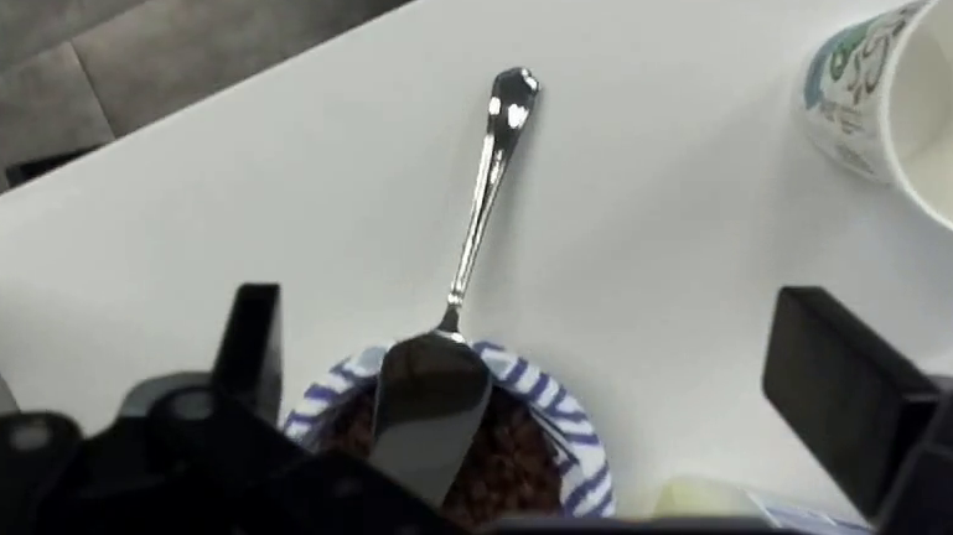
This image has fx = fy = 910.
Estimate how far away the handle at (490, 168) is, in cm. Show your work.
Physical span: about 12.4 cm
Edge pixels: (440, 330), (521, 69)
Span in the image = sqrt((521 - 440)^2 + (330 - 69)^2) = 273 px
Depth = focal length * physical span / span in the image = 910 * 12.4 / 273 = 41.3 cm
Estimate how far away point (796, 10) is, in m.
0.383
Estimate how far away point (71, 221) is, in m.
0.435
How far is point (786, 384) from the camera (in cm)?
15.3
